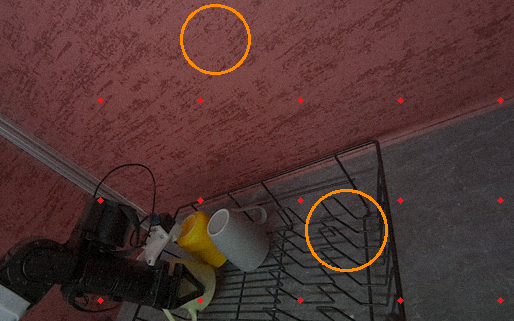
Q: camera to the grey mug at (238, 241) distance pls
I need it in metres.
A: Approximately 0.463 m
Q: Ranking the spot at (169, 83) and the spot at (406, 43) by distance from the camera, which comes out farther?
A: The spot at (169, 83)
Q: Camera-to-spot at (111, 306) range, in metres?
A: Approximately 0.771 m
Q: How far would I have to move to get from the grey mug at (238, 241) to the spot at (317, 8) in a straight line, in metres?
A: Approximately 0.357 m
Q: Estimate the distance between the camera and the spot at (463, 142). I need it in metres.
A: Approximately 0.436 m
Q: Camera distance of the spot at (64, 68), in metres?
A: Approximately 0.541 m
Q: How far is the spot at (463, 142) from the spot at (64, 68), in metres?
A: Approximately 0.729 m
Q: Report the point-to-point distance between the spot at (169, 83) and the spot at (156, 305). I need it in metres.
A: Approximately 0.371 m
